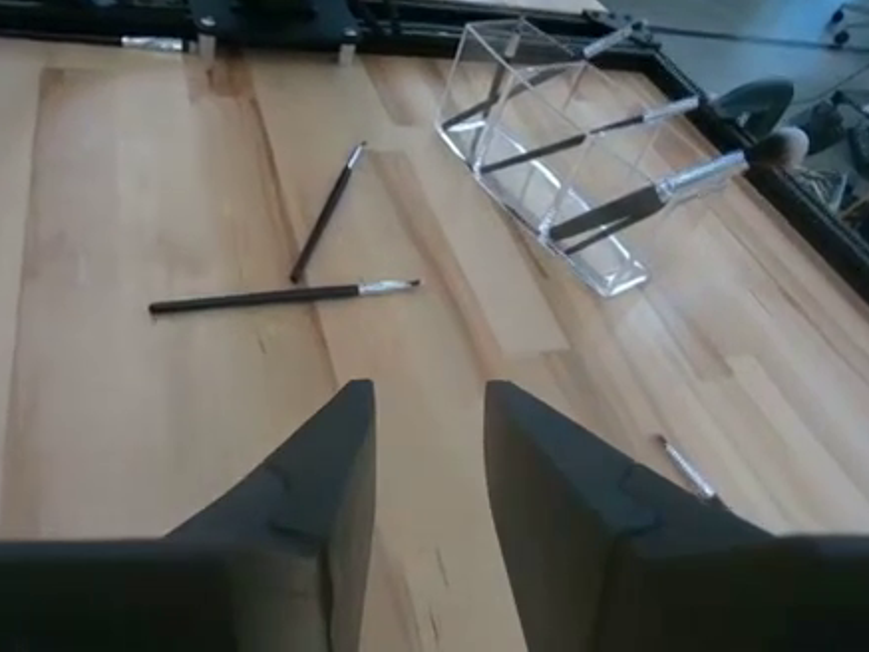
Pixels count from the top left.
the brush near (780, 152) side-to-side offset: 19 cm to the right
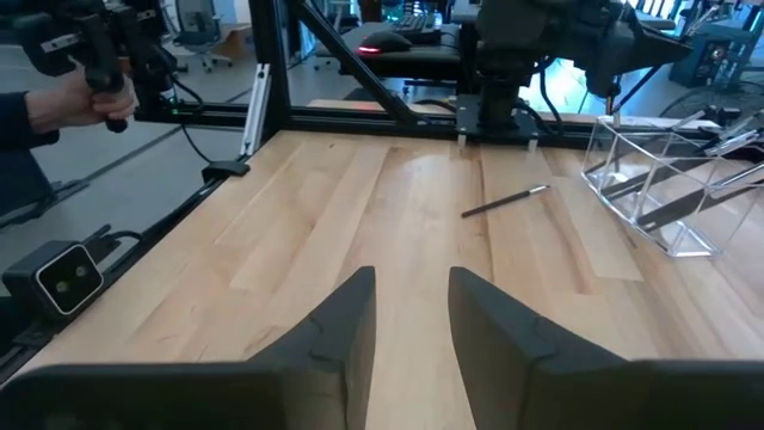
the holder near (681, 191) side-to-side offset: 30 cm to the right
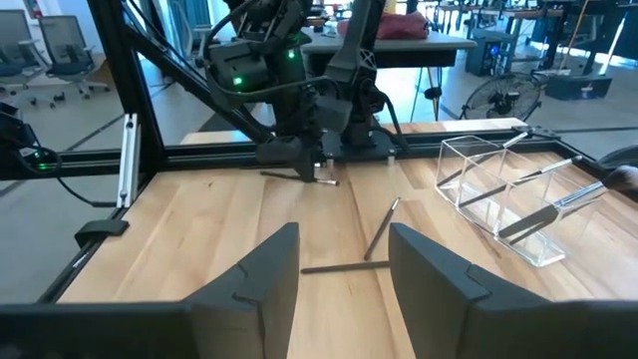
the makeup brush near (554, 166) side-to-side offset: 26 cm to the right
